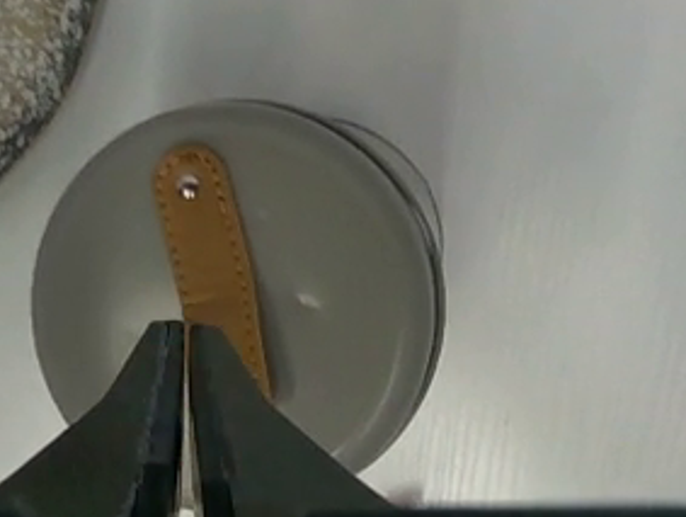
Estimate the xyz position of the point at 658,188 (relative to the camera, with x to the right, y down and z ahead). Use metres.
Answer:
(0.117, -0.027, 0.379)

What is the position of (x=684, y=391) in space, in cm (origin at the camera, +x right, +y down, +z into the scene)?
(12.9, 5.0, 38.8)

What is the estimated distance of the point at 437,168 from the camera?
387 mm

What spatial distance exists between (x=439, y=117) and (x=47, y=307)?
194 millimetres

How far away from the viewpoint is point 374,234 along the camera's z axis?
0.23 meters

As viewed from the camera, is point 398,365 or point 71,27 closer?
point 398,365

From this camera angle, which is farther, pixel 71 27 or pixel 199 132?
pixel 71 27

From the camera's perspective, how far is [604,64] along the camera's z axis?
37.5 cm

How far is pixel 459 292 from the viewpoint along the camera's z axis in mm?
392

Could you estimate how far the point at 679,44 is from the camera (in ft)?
1.22

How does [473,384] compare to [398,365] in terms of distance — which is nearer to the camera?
[398,365]

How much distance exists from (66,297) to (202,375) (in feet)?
0.44

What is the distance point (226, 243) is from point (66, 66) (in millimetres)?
186

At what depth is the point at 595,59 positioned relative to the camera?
37.5cm

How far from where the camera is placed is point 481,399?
39.7 centimetres

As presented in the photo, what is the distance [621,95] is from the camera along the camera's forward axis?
376 mm

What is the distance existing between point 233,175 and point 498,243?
7.10 inches

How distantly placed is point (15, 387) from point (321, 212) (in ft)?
0.81

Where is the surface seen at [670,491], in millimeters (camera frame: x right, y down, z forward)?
(125, 90, 393)

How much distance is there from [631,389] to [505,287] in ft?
0.20

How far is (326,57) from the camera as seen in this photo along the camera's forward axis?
386 mm
